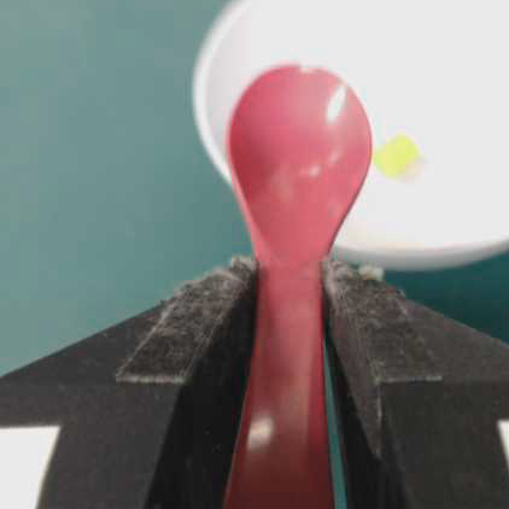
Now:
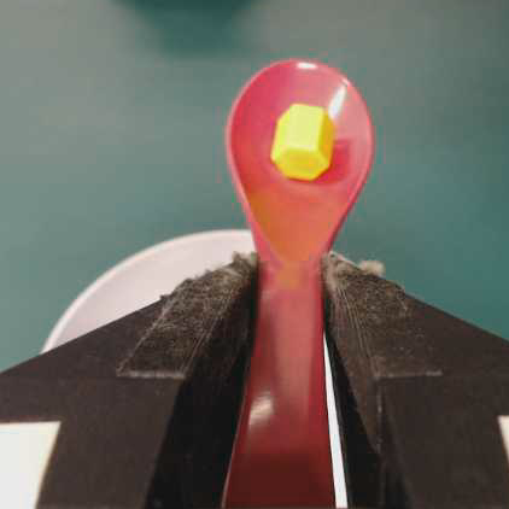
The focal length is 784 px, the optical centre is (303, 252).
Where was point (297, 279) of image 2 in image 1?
moved
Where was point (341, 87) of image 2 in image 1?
moved
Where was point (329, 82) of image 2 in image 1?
moved
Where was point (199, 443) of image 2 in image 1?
on the gripper
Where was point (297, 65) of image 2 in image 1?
moved
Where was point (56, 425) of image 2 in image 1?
on the gripper
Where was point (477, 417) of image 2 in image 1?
on the gripper
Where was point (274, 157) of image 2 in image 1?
moved
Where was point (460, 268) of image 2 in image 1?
out of view
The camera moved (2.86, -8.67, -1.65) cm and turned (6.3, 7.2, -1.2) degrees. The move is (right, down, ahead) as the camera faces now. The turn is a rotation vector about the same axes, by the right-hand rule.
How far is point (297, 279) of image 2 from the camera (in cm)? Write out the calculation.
Same point in image 1: it moved, so can't triangulate
Depth ≈ 14.7 cm
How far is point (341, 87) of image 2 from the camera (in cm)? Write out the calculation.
Same point in image 1: it moved, so can't triangulate
Depth ≈ 20.2 cm
